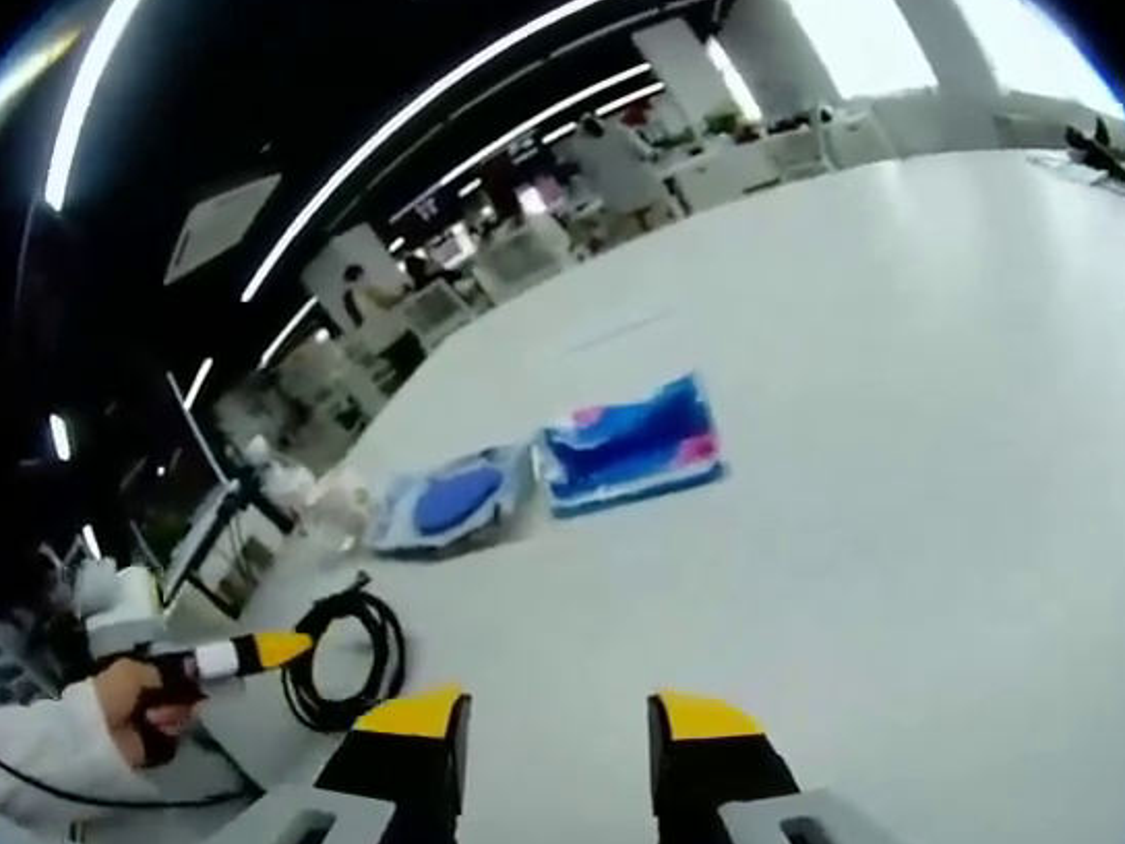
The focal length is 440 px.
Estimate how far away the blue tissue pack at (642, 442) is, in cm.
32.0
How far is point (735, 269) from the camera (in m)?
0.478
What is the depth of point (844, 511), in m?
0.186
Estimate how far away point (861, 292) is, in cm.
29.9
